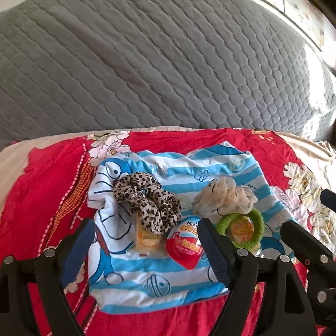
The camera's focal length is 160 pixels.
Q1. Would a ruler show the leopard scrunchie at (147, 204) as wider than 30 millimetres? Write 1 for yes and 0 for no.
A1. 1

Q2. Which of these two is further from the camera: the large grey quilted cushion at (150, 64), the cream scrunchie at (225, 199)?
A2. the large grey quilted cushion

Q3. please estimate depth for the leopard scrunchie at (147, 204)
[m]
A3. 0.209 metres

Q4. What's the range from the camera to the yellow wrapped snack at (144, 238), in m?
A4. 0.210 metres

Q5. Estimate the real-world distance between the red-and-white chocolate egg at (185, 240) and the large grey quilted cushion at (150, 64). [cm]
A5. 43.5 centimetres

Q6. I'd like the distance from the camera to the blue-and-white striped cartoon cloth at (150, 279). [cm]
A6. 18.8 centimetres

